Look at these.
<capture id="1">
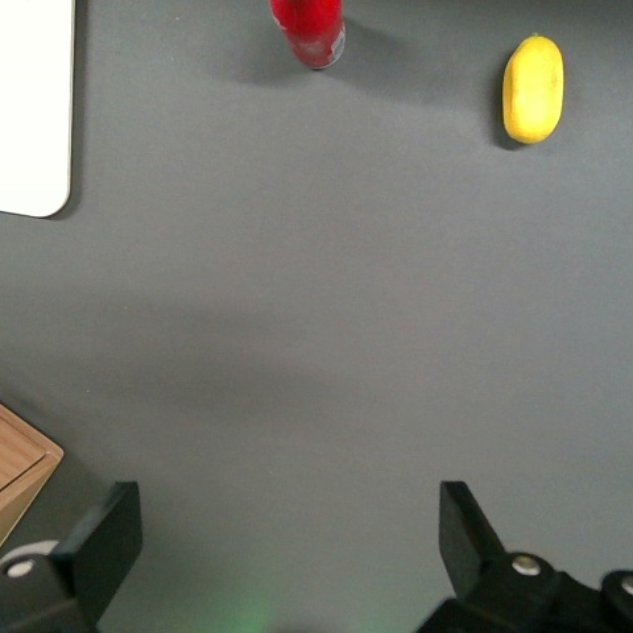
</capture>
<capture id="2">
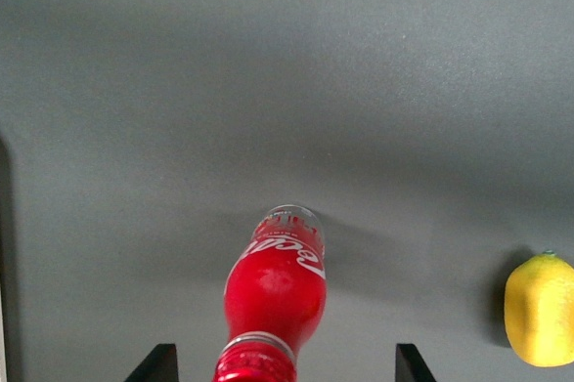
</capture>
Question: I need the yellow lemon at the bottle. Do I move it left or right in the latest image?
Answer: left

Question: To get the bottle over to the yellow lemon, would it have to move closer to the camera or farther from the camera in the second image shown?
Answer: farther

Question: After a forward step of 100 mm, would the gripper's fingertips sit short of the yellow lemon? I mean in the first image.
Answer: yes

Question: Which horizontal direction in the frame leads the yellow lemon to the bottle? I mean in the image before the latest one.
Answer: left

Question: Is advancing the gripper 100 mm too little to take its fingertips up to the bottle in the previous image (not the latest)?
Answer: yes

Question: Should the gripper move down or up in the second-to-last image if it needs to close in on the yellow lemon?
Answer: up

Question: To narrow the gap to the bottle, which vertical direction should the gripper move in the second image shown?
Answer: up

